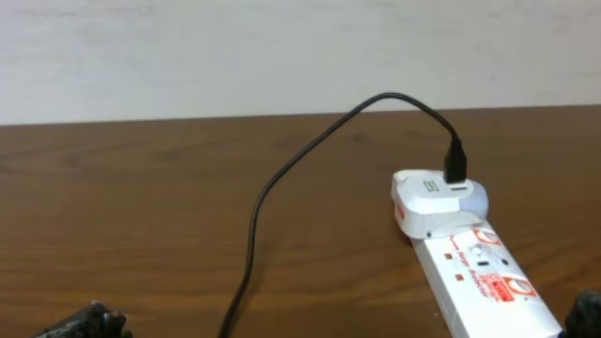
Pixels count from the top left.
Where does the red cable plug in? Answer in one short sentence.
The cable is black, not red, and it plugs into the top of the white adapter.

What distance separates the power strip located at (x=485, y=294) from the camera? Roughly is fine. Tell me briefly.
Looking through the camera, the power strip located at (x=485, y=294) is about 29 centimeters away.

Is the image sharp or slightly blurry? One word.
Blurry

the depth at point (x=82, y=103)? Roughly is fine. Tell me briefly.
Measured from the camera, point (x=82, y=103) is 61 centimeters away.

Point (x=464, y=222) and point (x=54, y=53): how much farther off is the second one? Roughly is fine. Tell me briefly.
Relative to point (x=464, y=222), point (x=54, y=53) is further back by 23 centimeters.

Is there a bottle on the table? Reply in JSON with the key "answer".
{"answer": "no"}

